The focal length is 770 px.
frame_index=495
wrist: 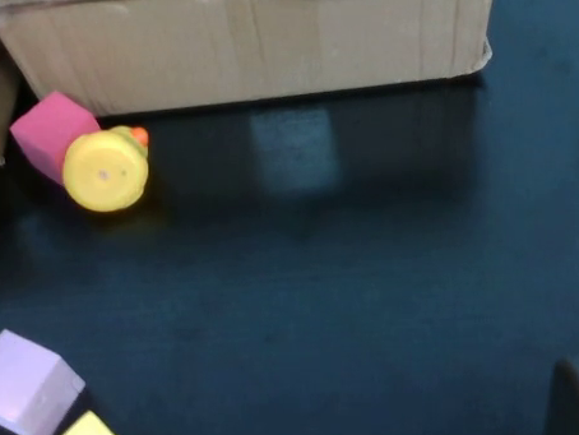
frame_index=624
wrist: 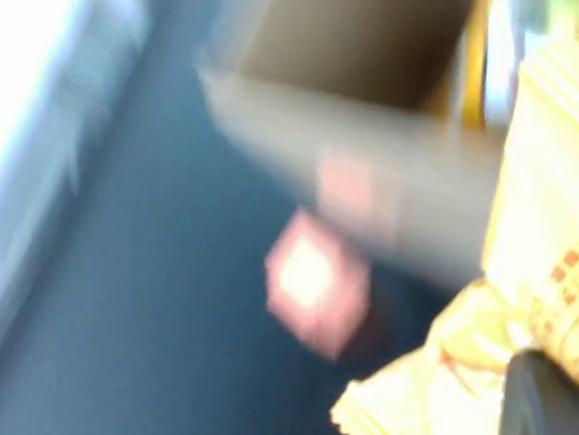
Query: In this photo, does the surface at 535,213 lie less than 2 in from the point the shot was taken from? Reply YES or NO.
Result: NO.
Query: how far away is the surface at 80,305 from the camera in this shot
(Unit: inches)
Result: 20.9 in.
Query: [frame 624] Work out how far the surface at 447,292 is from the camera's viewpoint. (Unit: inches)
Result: 15.8 in.
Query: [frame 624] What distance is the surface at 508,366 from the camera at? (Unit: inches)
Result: 4.5 in.
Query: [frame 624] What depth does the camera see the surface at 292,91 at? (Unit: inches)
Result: 14.9 in.
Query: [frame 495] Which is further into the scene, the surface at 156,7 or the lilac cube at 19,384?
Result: The surface at 156,7.
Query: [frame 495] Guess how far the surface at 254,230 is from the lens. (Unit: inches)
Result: 17.1 in.
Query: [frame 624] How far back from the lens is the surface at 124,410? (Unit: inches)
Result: 19.0 in.
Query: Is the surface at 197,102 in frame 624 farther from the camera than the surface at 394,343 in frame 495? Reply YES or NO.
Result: YES.
